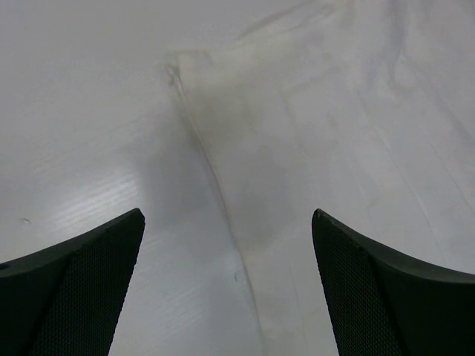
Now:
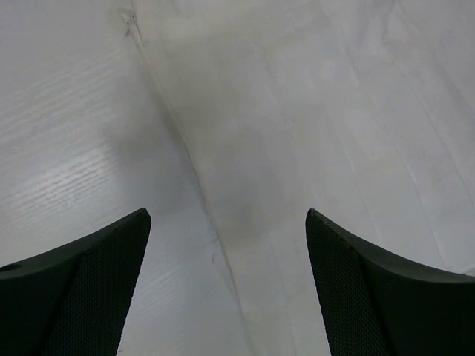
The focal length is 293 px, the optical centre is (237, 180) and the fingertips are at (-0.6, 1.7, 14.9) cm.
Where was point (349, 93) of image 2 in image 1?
[360, 130]
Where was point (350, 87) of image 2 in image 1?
[361, 125]
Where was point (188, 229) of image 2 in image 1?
[211, 244]
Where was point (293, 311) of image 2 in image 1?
[309, 331]
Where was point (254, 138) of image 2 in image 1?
[272, 167]
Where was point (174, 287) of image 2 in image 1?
[199, 301]
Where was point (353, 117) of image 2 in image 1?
[364, 151]
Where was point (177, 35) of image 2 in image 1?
[210, 83]
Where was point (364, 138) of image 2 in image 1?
[374, 170]
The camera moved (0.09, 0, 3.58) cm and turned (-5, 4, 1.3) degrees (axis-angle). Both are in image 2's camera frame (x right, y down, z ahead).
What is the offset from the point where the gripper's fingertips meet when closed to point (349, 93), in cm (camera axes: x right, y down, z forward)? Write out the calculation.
Same point in image 1: (360, 130)
Lens distortion: small
With the camera's turn undone = (360, 130) rotated by (5, -4, -1.3) degrees = (337, 102)
Shift in x = 337 - 349 = -12 px
Pixels from centre = 337 - 237 = 100 px
Depth = (focal length * move right - pixels from centre * move ahead) / shift = (293 * 0.09 - 100 * 3.58) / (-12) = (26.37 - 358) / (-12) = -331.63 / (-12) = 27.6 cm
Right of the camera ≈ 10.7 cm
Down from the camera ≈ -8.4 cm
Offset = (right, down, depth) - fingertips = (10.7, -8.4, 27.6) - (-0.6, 1.7, 14.9) = (11.3, -10.1, 12.7) cm
If I closed now, would that point be between the fingertips? no
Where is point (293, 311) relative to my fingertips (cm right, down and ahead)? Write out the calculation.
Same point in image 1: (309, 331)
Lens distortion: small
With the camera's turn undone = (309, 331) rotated by (5, -4, -1.3) degrees = (288, 297)
Shift in y = 297 - 311 = -14 px
Pixels from centre = 297 - 180 = 117 px
Depth = (focal length * move down - pixels from centre * move ahead) / shift = (293 * 0 - 117 * 3.58) / (-14) = (0 - 418.86) / (-14) = -418.86 / (-14) = 29.9 cm
Right of the camera ≈ 5.8 cm
Down from the camera ≈ 13.5 cm
Offset = (right, down, depth) - fingertips = (5.8, 13.5, 29.9) - (-0.6, 1.7, 14.9) = (6.4, 11.8, 15.0) cm
If I closed now, would that point be between the fingertips? no
